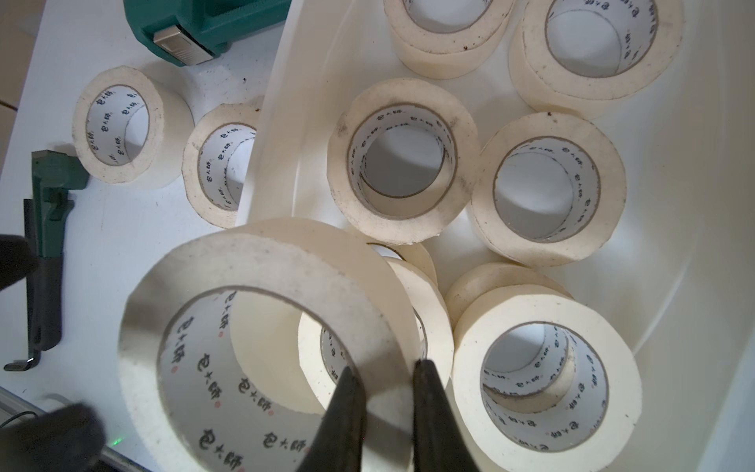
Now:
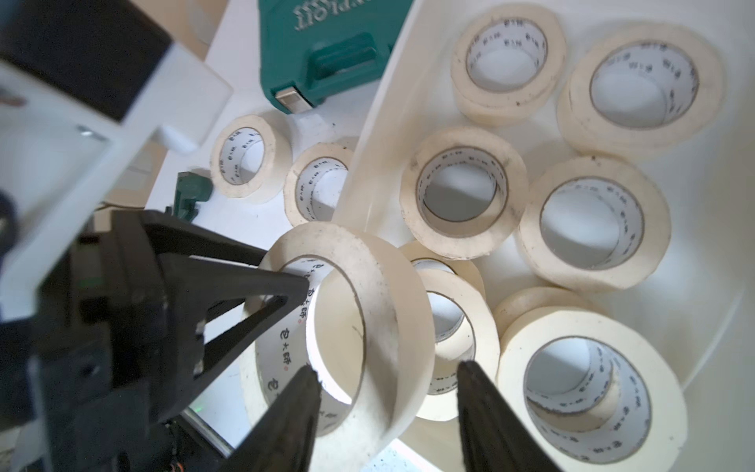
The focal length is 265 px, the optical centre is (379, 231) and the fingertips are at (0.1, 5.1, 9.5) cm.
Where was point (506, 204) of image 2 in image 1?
[456, 174]
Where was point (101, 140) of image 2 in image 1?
out of view
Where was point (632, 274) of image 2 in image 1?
[588, 243]
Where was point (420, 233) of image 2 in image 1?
[356, 217]
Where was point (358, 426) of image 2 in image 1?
out of view
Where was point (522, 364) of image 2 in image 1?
[478, 360]
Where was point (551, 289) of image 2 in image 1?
[506, 266]
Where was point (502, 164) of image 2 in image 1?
[449, 124]
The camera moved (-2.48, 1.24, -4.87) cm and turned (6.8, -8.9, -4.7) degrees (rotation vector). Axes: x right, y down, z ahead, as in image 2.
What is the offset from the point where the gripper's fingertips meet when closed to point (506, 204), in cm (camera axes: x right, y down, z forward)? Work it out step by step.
Match in image 1: (456, 174)
Lens distortion: small
Without the rotation = (456, 174) rotated by (-6.8, 8.9, 4.7) degrees = (505, 212)
Shift in y = 212 - 204 = 8 px, too small to triangulate
Depth by eye: about 23.1 cm
Right of the camera: about 11.1 cm
Down from the camera: about -2.2 cm
From the fingertips = (right, down, depth) - fingertips = (11.1, -2.2, 23.1) - (0.1, 5.1, 9.5) = (11.0, -7.3, 13.6) cm
Between the fingers? no
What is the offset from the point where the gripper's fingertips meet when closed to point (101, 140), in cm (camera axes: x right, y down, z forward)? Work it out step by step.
Match in image 1: out of view, so can't triangulate
Depth by eye: about 8.3 cm
Right of the camera: about -8.8 cm
Down from the camera: about -2.7 cm
From the fingertips = (right, down, depth) - fingertips = (-8.8, -2.7, 8.3) - (0.1, 5.1, 9.5) = (-8.9, -7.8, -1.2) cm
Between the fingers? no
